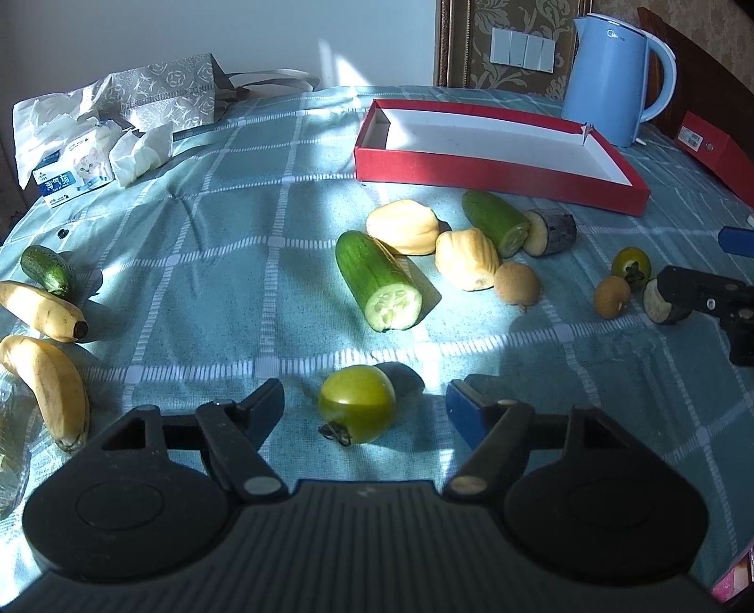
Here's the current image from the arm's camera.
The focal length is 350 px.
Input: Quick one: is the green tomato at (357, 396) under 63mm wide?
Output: Yes.
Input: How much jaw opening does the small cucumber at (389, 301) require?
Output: The small cucumber at (389, 301): about 32mm.
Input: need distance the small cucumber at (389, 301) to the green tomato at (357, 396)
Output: They're about 65mm apart.
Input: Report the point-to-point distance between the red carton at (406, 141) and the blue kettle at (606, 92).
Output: That's roughly 393mm.
